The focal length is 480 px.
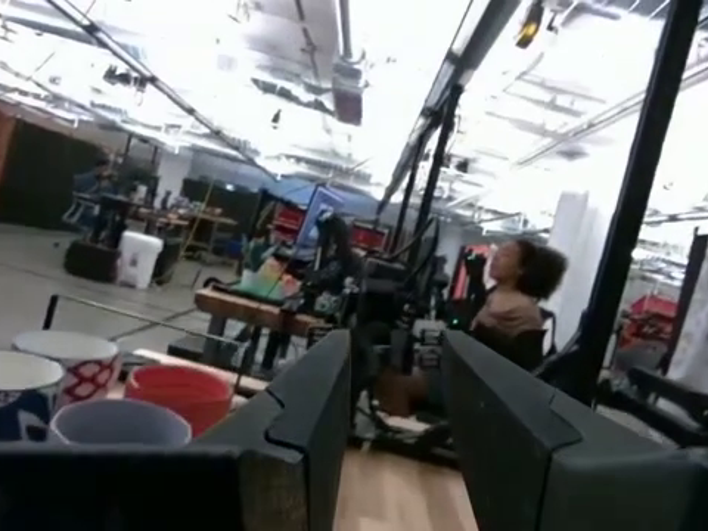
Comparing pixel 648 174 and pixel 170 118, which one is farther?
pixel 170 118

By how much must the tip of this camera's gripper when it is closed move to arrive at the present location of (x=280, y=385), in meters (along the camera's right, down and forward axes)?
(-0.023, -0.001, -0.034)

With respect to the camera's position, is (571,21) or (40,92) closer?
(571,21)

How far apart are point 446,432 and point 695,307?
2.27 metres

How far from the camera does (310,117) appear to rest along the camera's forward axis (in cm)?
537.3

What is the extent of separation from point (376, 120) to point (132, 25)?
8.908 feet

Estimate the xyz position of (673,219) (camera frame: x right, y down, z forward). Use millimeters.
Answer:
(2967, -431, 4373)

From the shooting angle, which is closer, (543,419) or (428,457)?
(543,419)

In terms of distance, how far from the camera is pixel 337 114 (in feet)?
16.98

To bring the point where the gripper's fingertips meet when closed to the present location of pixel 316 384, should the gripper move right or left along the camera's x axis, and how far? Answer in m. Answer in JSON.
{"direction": "left", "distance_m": 0.017}

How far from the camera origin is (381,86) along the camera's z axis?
465.2 cm

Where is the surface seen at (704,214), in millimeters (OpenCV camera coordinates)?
(3132, -454, 4199)

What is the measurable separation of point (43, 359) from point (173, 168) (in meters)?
5.60

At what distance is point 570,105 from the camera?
413.0cm

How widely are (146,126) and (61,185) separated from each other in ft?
3.82

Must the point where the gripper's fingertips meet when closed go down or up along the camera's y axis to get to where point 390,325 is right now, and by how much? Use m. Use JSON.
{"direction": "down", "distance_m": 0.059}

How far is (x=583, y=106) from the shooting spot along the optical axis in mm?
4119

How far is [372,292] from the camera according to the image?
622 mm

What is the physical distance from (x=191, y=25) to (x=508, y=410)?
5.46 meters

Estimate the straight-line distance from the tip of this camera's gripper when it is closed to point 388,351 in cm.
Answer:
46.7

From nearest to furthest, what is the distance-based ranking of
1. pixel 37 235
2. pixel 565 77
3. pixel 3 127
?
pixel 565 77 < pixel 3 127 < pixel 37 235

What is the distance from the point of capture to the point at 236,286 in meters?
2.11

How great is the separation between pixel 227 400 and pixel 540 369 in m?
0.56

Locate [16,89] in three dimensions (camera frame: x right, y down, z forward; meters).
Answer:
(-3.632, -1.900, 5.154)

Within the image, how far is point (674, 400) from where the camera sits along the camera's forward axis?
0.83m

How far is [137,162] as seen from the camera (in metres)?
5.50

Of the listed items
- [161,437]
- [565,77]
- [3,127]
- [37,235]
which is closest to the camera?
[161,437]
